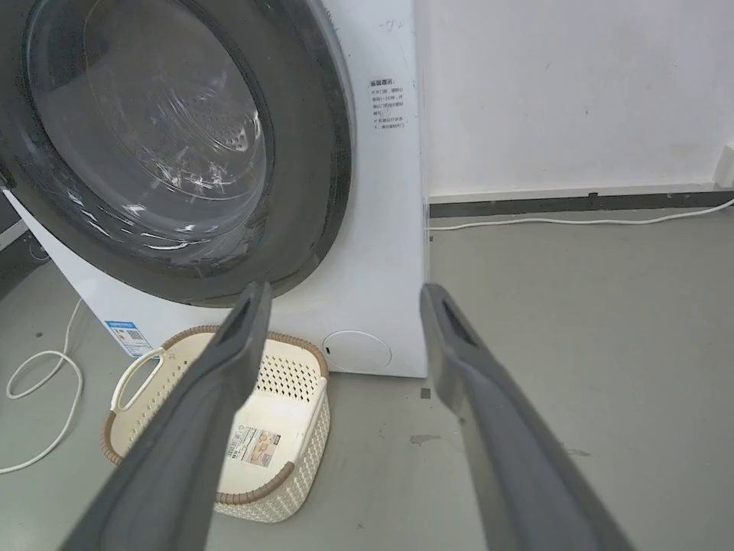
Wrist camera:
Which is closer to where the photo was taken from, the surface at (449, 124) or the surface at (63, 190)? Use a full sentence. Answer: The surface at (449, 124) and the surface at (63, 190) differ in depth, and the closer of them is the surface at (63, 190).
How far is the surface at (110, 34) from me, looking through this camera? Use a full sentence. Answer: Looking through the camera, the surface at (110, 34) is about 14.5 inches away.
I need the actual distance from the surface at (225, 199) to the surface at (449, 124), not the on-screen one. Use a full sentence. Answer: The estimated distance from the surface at (449, 124) to the surface at (225, 199) is 24.1 inches.
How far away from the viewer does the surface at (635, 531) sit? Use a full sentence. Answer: The surface at (635, 531) has a depth from the camera of 18.7 inches.
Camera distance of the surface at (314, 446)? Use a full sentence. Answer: The range from the camera to the surface at (314, 446) is 19.6 inches.
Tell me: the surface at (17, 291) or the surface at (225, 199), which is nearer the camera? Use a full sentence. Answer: Between the surface at (17, 291) and the surface at (225, 199), the one that comes first in depth is the surface at (225, 199).
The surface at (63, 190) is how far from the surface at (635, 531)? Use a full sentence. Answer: The segment joining the surface at (635, 531) and the surface at (63, 190) has a length of 33.6 inches.
